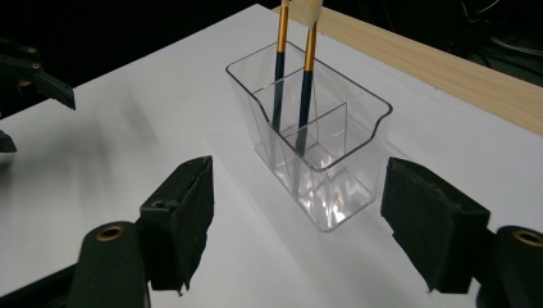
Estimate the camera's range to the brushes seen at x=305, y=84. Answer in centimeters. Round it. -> roughly 22 cm
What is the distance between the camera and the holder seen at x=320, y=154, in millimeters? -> roughly 232 mm
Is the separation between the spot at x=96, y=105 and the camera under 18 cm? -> nope
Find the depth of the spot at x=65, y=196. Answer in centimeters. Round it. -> roughly 32 cm
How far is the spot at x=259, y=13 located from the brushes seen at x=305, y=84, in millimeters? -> roughly 388 mm
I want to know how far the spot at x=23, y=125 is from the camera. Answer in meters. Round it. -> roughly 0.44 m
